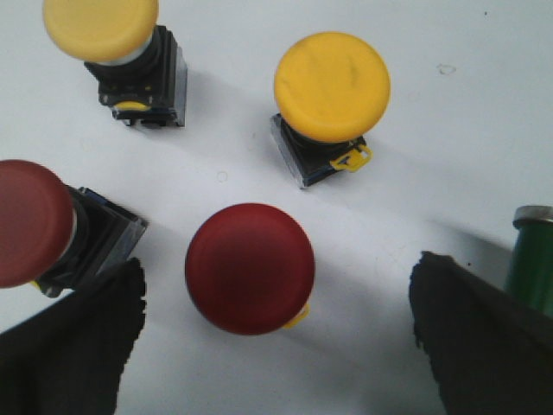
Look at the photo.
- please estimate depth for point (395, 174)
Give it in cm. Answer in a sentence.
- The camera sees point (395, 174) at a depth of 20.7 centimeters.
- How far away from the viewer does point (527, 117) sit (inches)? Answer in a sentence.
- The camera is separated from point (527, 117) by 8.4 inches.
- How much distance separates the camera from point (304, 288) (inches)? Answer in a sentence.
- Measured from the camera, point (304, 288) is 4.9 inches away.
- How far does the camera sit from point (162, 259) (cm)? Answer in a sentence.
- From the lens, point (162, 259) is about 19.7 centimeters away.
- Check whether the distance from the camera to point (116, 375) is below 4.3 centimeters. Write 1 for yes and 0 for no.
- 0
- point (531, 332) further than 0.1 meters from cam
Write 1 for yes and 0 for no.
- 0
